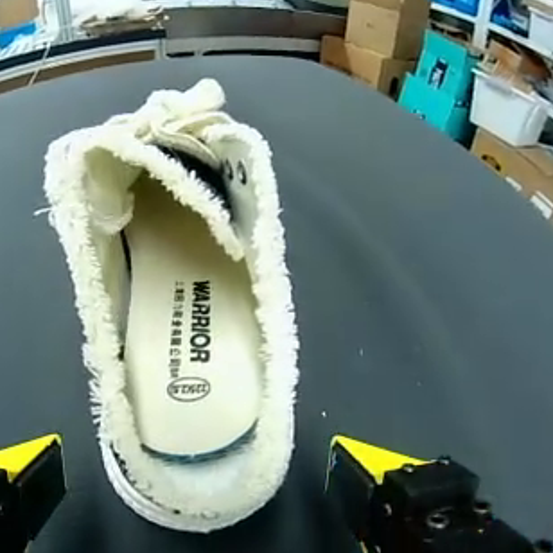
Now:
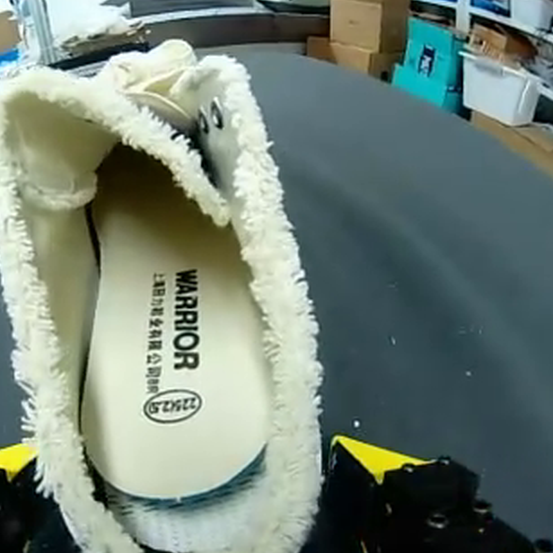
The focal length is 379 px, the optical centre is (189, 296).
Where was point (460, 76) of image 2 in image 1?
[470, 91]
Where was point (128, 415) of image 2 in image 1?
[155, 393]
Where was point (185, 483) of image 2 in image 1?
[197, 445]
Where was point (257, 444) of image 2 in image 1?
[250, 420]
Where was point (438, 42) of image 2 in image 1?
[452, 57]
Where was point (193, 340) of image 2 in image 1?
[205, 340]
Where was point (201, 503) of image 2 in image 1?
[205, 461]
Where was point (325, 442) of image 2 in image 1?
[301, 426]
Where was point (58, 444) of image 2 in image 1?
[118, 413]
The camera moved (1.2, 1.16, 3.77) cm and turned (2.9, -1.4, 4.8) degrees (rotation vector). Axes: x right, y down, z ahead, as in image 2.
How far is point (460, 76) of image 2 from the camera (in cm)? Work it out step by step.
Same point in image 1: (470, 91)
Lens distortion: too large to triangulate
Estimated depth ≈ 103.2 cm
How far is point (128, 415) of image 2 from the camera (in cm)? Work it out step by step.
Same point in image 1: (155, 393)
Lens distortion: small
Corrected for the turn = (155, 393) rotated by (-2.9, 1.4, -4.8) degrees = (173, 416)
Parallax in x = 173 - 128 = 45 px
Pixels from centre = 173 - 189 = -16 px
Depth = (focal length × move right - pixels from centre × move ahead) / parallax = (379 × 1.2 - (-16) × 3.77) / 45 = (454.8 - (-60.32)) / 45 = 515.12 / 45 = 11.4 cm
